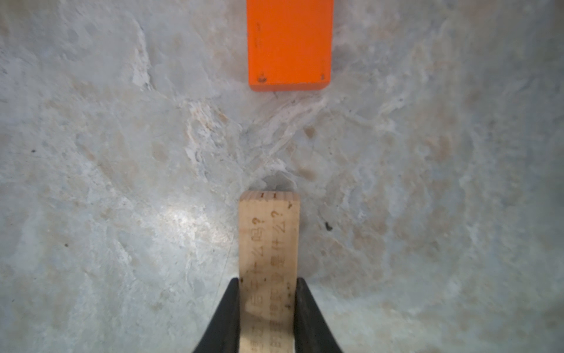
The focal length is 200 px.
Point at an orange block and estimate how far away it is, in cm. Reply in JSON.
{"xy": [288, 26], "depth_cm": 6.7}
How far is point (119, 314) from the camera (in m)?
0.118
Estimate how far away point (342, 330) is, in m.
0.108
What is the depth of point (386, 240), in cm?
9.5
